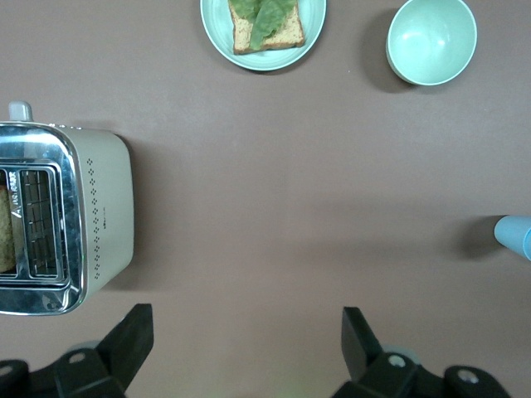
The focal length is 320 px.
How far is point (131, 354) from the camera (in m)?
0.128
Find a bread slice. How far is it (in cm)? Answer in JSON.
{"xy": [288, 36], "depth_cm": 51.5}
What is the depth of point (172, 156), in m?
0.566
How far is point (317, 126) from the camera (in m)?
0.559
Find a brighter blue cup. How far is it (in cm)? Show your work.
Location: (513, 228)
Opposite edges: (512, 215), (512, 250)
Size in the image = 250 - 215 = 35 px
Real size: about 6.2 cm
Depth = focal length * real size / size in the image = 320 * 6.2 / 35 = 56.7 cm
